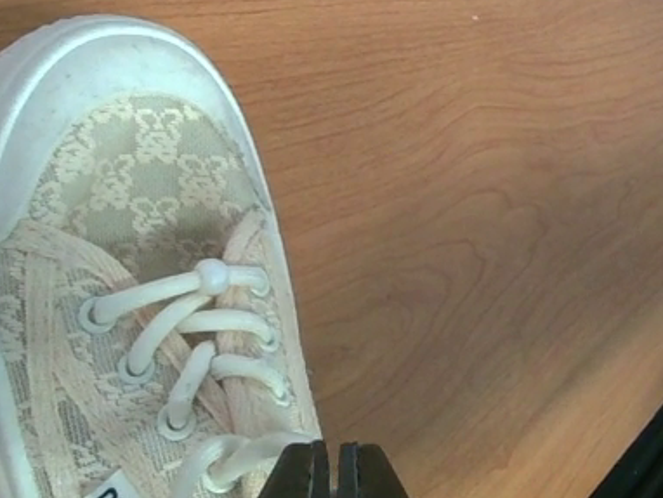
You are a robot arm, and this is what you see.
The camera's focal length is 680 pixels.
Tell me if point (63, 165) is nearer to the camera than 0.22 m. Yes.
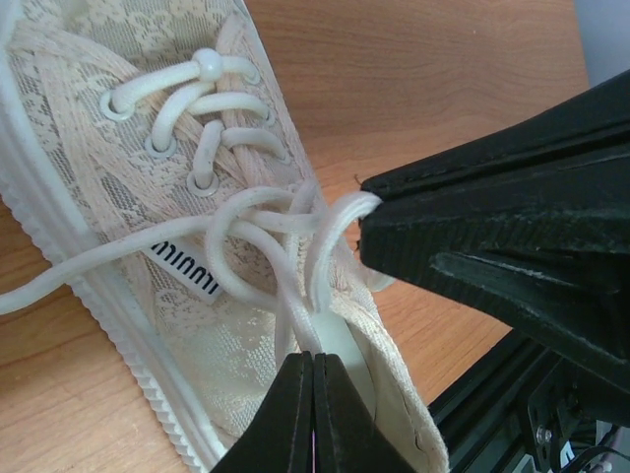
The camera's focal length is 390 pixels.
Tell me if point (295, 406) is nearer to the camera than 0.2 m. Yes.
